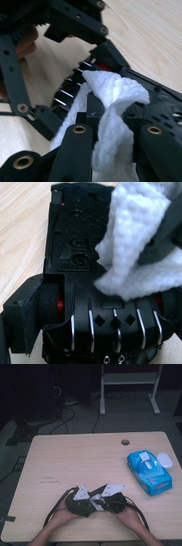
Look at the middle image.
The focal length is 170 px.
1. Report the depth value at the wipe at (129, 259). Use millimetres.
64 millimetres
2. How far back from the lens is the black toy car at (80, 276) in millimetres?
78 millimetres
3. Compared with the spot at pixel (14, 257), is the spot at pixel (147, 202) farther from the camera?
no
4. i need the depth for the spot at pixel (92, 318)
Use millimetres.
65 millimetres
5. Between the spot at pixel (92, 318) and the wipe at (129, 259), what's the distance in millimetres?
27 millimetres
